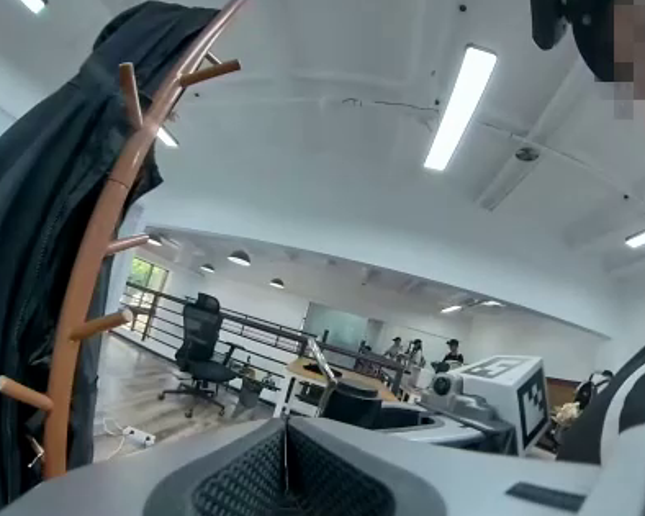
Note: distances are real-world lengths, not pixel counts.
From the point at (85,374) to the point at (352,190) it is 365.4 centimetres.
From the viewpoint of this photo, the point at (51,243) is 18.9 centimetres away.
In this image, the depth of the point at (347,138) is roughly 329.1 centimetres.
